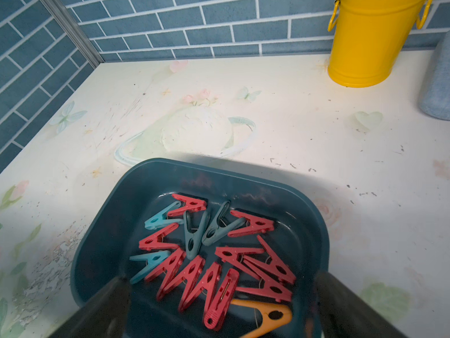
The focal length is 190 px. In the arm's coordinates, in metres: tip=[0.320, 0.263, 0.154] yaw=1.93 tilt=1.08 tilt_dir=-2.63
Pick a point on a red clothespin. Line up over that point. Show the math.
Red clothespin: pixel (261, 224)
Spot straight below the gripper: (252, 299)
Error right in the image ≈ 0.017 m
Error up in the image ≈ 0.075 m
Image right, in the arm's axes = (cos(yaw), sin(yaw)) = (cos(1.93), sin(1.93)) = (-0.352, 0.936)
Image up, in the arm's axes = (-sin(yaw), cos(yaw)) = (-0.936, -0.352)
Move = error right * image right + error up * image up = 0.017 * (-0.352, 0.936) + 0.075 * (-0.936, -0.352) = (-0.076, -0.010) m
Target = tip + move = (0.320, 0.263) + (-0.076, -0.010) = (0.244, 0.253) m
Length of the move = sqrt((-0.076)^2 + (-0.010)^2) = 0.077 m
Lined up already (within 0.02 m)? 0.077 >= 0.02, so no
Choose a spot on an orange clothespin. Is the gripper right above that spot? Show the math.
Orange clothespin: pixel (276, 313)
Spot straight below the gripper: (252, 299)
Error right in the image ≈ 0.022 m
Error up in the image ≈ -0.012 m
Image right, in the arm's axes = (cos(yaw), sin(yaw)) = (cos(1.93), sin(1.93)) = (-0.352, 0.936)
Image up, in the arm's axes = (-sin(yaw), cos(yaw)) = (-0.936, -0.352)
Move = error right * image right + error up * image up = 0.022 * (-0.352, 0.936) + (-0.012) * (-0.936, -0.352) = (0.003, 0.025) m
Target = tip + move = (0.320, 0.263) + (0.003, 0.025) = (0.323, 0.288) m
Length of the move = sqrt(0.003^2 + 0.025^2) = 0.025 m
Lined up (within 0.02 m)? 0.025 >= 0.02, so no
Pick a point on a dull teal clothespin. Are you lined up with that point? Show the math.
Dull teal clothespin: pixel (154, 258)
Spot straight below the gripper: (252, 299)
Error right in the image ≈ -0.121 m
Error up in the image ≈ 0.041 m
Image right, in the arm's axes = (cos(yaw), sin(yaw)) = (cos(1.93), sin(1.93)) = (-0.352, 0.936)
Image up, in the arm's axes = (-sin(yaw), cos(yaw)) = (-0.936, -0.352)
Move = error right * image right + error up * image up = -0.121 * (-0.352, 0.936) + 0.041 * (-0.936, -0.352) = (0.004, -0.128) m
Target = tip + move = (0.320, 0.263) + (0.004, -0.128) = (0.324, 0.135) m
Length of the move = sqrt(0.004^2 + (-0.128)^2) = 0.128 m
Lined up (within 0.02 m)? 0.128 >= 0.02, so no
